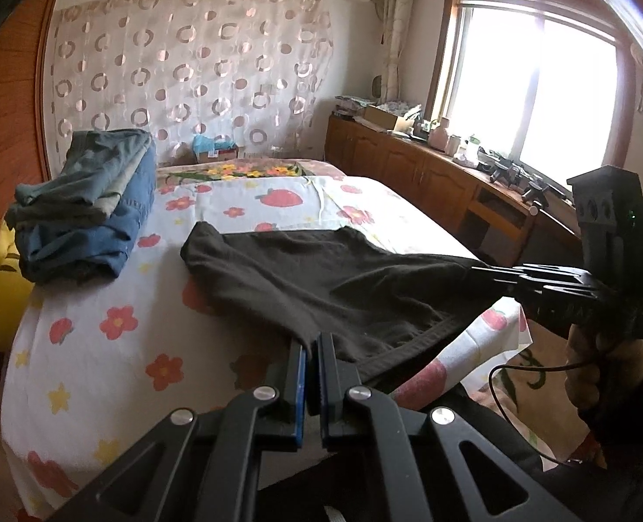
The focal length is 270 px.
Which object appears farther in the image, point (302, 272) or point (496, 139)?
point (496, 139)

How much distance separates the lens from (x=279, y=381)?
0.288 ft

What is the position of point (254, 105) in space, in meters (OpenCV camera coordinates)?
(-0.512, -1.227, 1.806)

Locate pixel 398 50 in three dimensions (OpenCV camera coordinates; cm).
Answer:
(64.9, -174.9, 164.0)

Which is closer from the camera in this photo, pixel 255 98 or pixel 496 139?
pixel 496 139

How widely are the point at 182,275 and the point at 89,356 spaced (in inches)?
5.48

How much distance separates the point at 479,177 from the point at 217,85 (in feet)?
6.12

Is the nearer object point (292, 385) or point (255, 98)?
point (292, 385)

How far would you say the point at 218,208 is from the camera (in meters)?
0.40

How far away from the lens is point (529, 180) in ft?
3.89

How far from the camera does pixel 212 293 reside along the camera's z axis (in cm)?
23.3

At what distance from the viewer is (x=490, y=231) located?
1523 millimetres

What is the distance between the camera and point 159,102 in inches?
55.71

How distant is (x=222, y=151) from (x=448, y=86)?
1812 millimetres

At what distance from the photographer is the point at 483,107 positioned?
1444 millimetres

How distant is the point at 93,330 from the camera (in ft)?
0.60

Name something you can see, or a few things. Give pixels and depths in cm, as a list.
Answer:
- flowered bed sheet (97, 331): 18.5 cm
- dark brown pants (315, 283): 27.2 cm
- wooden cabinet (427, 171): 148.1 cm

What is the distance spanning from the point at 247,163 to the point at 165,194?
1.07m
